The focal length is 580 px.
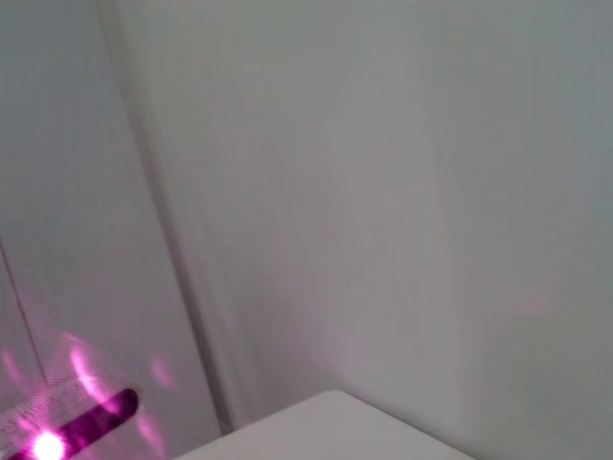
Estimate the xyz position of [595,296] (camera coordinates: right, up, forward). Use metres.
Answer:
(0.217, -0.050, 0.450)

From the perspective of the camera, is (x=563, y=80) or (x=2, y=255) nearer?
(x=563, y=80)

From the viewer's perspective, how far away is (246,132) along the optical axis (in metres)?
0.854

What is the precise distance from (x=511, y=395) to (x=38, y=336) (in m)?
0.860

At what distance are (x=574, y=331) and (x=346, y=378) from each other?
0.402m

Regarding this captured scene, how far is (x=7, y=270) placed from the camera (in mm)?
1032

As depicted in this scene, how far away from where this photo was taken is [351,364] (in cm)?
79.5

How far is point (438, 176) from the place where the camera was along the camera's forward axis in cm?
55.2

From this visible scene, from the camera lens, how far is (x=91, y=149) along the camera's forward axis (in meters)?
1.122

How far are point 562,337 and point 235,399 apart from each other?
0.905 meters

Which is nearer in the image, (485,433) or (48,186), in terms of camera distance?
(485,433)

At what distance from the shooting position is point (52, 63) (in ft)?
3.515

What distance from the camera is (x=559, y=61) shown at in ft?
1.372

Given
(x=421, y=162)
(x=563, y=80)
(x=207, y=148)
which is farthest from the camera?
(x=207, y=148)

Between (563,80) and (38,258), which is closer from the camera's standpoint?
(563,80)

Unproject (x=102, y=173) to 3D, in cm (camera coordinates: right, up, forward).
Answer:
(-40.9, 11.2, 113.7)

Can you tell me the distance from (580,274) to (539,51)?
173mm

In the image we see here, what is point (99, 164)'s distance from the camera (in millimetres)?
1131

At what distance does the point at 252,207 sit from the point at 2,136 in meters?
0.481

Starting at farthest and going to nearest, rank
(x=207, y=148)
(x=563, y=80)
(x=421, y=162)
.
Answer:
(x=207, y=148)
(x=421, y=162)
(x=563, y=80)

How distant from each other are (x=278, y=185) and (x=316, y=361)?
276 mm

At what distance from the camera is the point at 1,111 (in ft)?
3.367

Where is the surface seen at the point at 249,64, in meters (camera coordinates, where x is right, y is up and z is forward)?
(-0.086, 0.226, 0.788)
